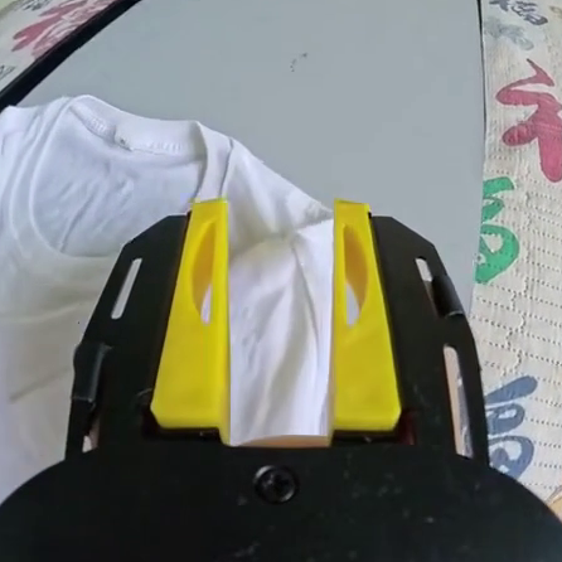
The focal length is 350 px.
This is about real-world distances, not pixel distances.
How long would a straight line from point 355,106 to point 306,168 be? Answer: 111 millimeters
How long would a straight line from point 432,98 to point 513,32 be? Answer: 335 millimeters
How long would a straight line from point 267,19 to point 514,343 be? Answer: 530 millimeters
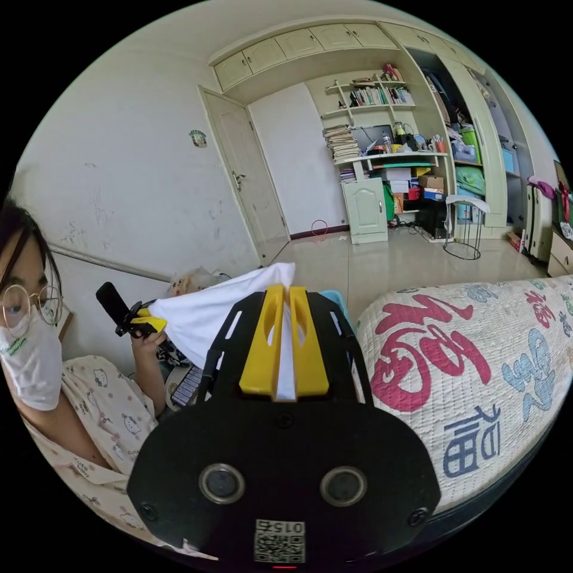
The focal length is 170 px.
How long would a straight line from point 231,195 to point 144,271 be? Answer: 1324 millimeters
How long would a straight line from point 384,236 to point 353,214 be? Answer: 548 millimeters
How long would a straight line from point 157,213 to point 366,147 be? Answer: 2523 millimeters
